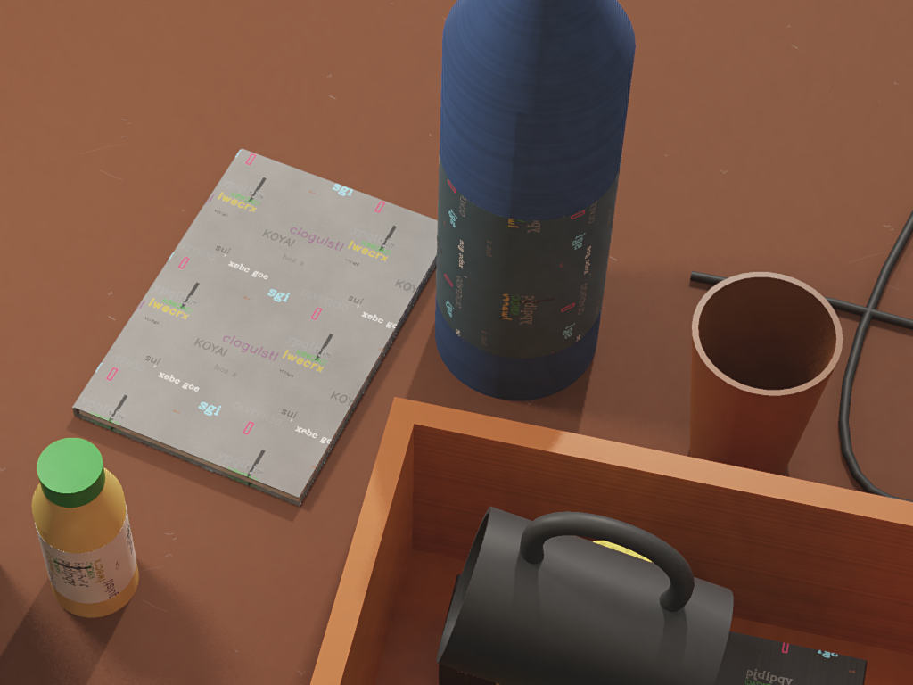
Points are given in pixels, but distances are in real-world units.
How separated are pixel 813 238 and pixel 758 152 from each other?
2.62 inches

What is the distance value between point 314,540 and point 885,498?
0.961ft

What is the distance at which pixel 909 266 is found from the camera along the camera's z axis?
4.120ft

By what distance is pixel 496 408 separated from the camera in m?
1.196

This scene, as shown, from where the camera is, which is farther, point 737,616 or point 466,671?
point 737,616

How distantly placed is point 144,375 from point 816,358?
0.348 m

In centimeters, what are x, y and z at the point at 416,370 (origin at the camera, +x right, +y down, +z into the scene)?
(-2.1, 1.5, 120.9)

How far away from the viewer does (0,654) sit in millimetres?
1108

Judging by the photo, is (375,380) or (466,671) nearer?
(466,671)

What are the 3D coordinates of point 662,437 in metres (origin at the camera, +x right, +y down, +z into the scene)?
(0.108, 0.050, 1.188)

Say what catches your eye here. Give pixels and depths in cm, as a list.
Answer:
- cup (763,353): 115.4 cm
- bottle (84,530): 105.6 cm

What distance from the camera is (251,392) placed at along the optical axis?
1187 millimetres

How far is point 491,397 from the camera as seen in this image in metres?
1.200

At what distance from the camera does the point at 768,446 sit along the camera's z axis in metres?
1.120

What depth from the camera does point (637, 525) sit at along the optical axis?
1.076 metres

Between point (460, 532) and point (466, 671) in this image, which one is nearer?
point (466, 671)

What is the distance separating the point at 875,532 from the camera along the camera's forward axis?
3.391 ft

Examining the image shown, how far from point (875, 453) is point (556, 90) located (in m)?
0.304
